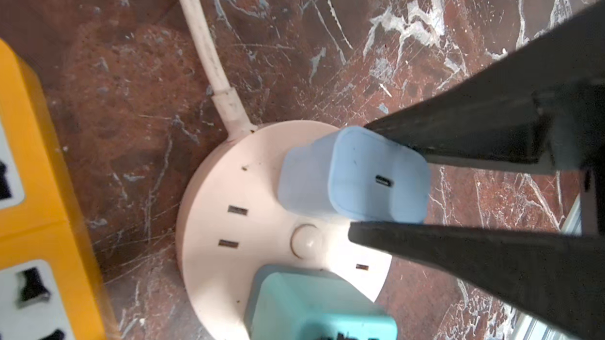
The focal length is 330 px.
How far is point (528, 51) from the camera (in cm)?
8.3
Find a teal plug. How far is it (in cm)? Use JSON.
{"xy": [303, 307], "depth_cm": 9.9}
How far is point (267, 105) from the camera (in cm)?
16.7
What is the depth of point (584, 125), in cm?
9.2
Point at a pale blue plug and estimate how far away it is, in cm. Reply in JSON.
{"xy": [355, 176], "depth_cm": 10.1}
